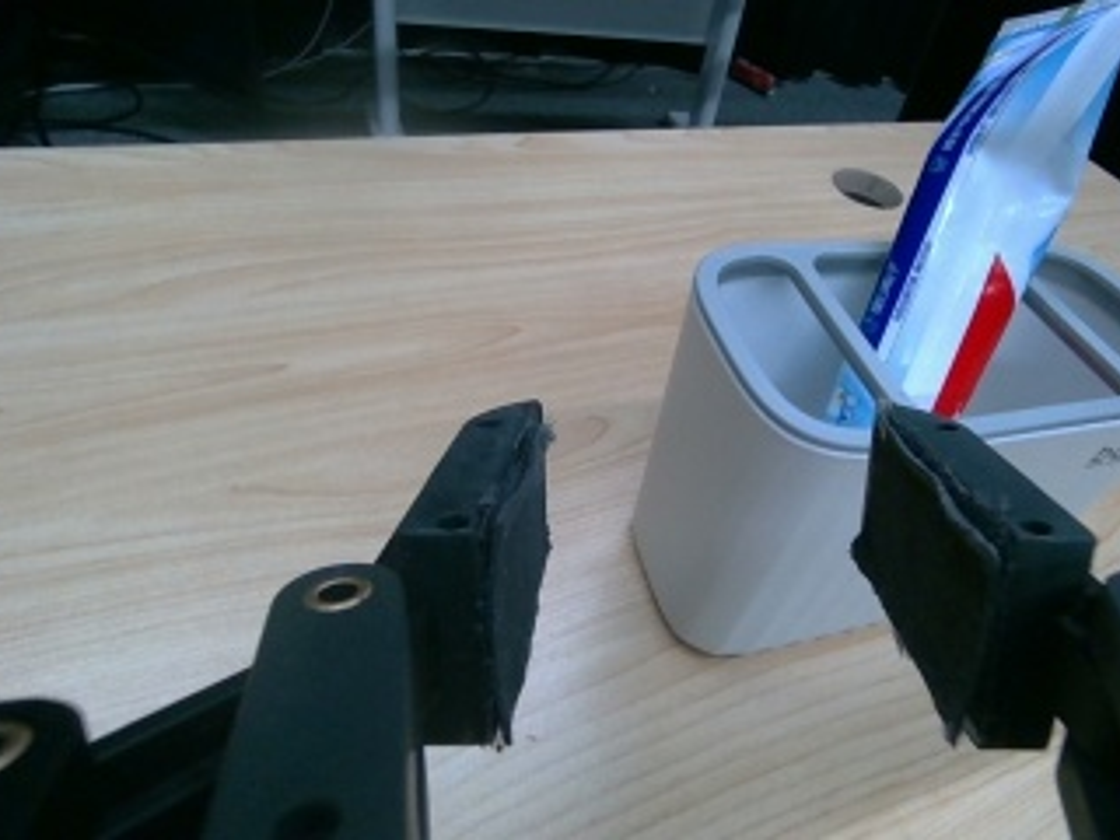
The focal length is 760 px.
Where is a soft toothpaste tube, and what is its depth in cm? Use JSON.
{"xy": [1006, 159], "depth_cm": 20.7}
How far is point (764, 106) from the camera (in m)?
2.11
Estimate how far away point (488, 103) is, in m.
1.79
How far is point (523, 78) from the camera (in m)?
1.92
